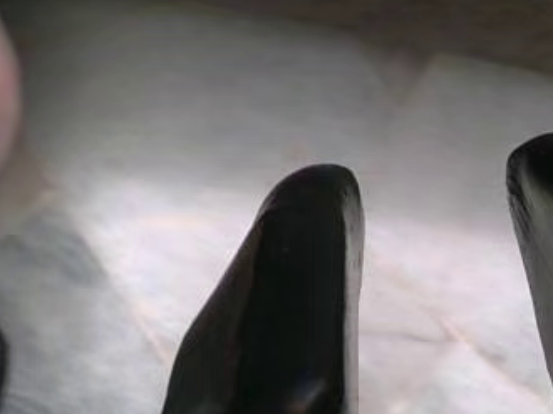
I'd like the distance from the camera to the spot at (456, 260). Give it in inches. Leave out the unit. 23.5
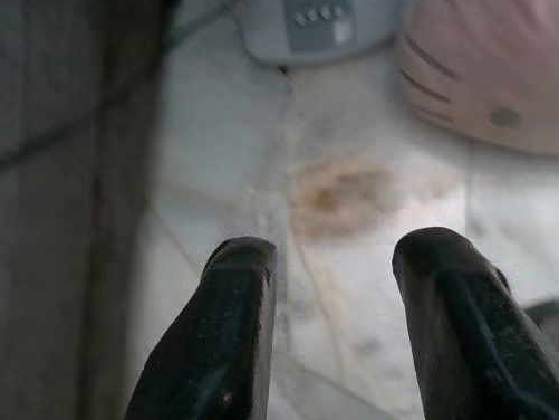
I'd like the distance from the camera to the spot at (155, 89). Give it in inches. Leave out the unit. 26.5
